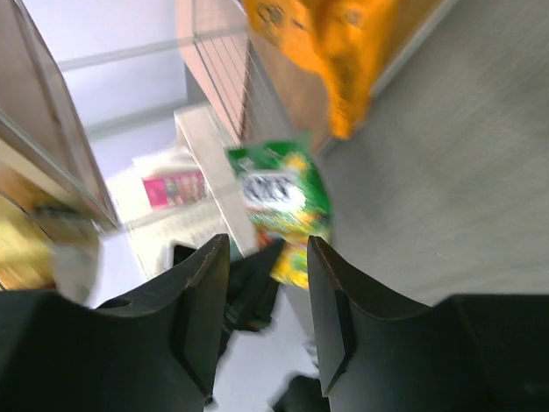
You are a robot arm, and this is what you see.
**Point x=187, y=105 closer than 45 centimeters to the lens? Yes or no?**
No.

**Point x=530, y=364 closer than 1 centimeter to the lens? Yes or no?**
No.

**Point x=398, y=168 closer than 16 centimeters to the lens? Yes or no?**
No.

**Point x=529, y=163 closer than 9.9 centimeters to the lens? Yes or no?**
No.

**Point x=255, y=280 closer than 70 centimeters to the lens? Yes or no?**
Yes.

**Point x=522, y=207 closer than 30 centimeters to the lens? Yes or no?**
Yes.

